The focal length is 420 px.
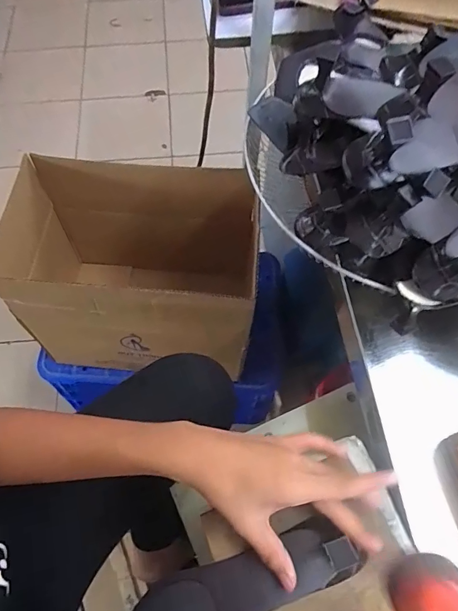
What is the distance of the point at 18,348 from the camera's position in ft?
4.43

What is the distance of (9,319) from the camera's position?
171.2cm

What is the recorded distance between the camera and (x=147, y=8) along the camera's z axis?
2216 mm

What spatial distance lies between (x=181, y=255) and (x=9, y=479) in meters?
0.76

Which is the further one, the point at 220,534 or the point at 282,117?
the point at 282,117

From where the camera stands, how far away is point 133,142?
187.9 centimetres

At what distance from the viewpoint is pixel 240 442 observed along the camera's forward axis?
36.2cm

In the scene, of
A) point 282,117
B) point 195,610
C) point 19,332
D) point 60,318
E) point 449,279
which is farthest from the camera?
point 19,332

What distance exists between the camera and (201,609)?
34.1 cm

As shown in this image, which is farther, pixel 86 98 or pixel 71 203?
pixel 86 98

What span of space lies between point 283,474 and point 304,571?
8.5cm

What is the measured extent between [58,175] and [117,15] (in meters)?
1.90

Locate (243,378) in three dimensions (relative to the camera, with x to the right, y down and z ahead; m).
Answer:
(0.034, 0.174, 0.996)

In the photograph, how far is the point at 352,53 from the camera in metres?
0.55

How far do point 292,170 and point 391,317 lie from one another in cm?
21.8

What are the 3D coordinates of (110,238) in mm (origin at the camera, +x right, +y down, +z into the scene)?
(-291, -163, 1025)

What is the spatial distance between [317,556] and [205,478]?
11.9 cm

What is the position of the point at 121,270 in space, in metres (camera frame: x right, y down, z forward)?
(-0.292, -0.093, 1.129)

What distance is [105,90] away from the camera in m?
1.89

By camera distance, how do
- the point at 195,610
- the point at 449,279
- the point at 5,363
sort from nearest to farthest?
the point at 195,610, the point at 449,279, the point at 5,363

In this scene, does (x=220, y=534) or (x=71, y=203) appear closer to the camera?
(x=220, y=534)

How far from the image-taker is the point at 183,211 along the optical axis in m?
0.92

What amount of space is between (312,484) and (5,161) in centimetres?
184.0
